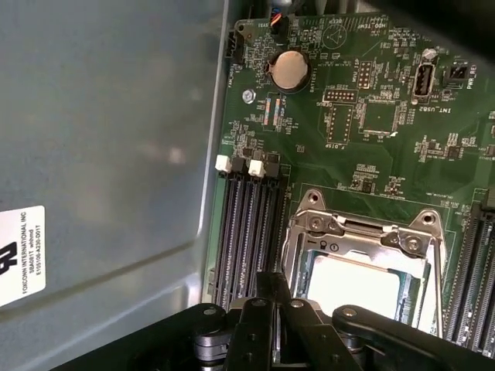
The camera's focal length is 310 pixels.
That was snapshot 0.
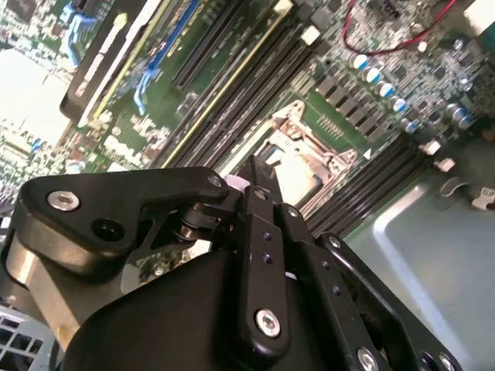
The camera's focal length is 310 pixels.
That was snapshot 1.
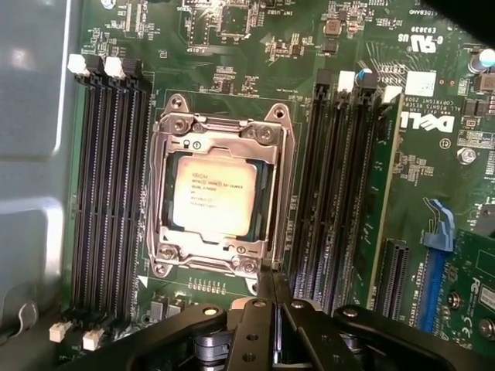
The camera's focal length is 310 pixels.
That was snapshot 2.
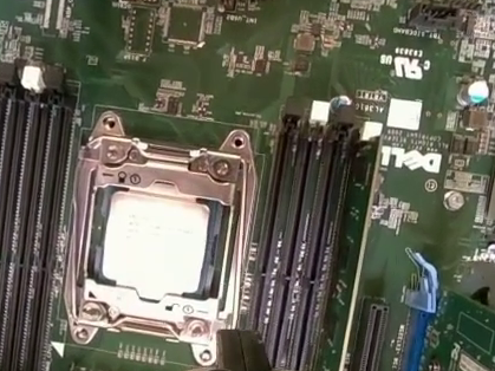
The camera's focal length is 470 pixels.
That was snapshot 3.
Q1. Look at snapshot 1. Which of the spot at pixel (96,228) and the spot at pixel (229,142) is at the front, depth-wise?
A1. The spot at pixel (96,228).

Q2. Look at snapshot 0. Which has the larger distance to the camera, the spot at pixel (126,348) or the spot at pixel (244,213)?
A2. The spot at pixel (244,213).

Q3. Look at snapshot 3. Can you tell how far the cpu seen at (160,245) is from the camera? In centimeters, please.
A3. 19.1 centimetres.

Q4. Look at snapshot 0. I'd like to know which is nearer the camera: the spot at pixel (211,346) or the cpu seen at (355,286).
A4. The spot at pixel (211,346).

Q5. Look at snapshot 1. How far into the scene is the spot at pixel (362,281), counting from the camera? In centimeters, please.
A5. 10.0 centimetres.

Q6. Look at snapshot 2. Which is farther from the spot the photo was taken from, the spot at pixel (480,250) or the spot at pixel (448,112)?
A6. The spot at pixel (448,112).

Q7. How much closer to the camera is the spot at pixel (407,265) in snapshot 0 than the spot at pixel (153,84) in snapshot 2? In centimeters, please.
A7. 2.5 centimetres.

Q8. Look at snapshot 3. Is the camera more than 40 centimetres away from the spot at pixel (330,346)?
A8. No.

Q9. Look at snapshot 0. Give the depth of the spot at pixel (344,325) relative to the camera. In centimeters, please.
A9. 10.1 centimetres.

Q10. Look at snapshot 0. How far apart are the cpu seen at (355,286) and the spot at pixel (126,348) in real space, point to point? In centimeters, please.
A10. 11.1 centimetres.

